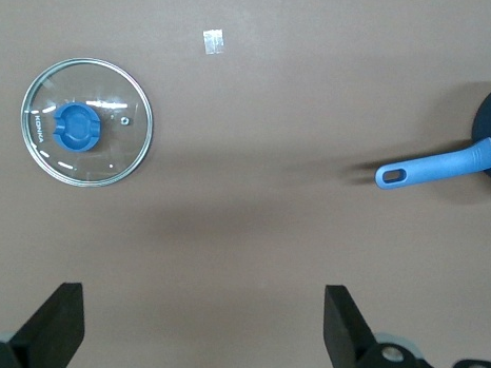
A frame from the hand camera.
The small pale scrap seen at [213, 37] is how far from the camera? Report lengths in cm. 54.1 centimetres
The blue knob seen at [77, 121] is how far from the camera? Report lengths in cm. 50.1 centimetres
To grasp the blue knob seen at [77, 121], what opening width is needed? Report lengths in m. 0.054 metres
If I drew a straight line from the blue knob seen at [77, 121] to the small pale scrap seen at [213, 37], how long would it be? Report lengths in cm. 20.4 centimetres
